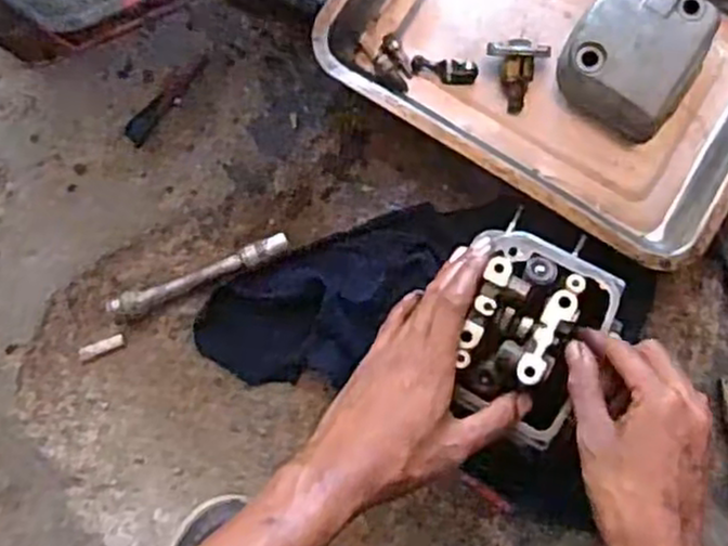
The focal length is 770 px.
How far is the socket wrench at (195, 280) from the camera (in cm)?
62.0
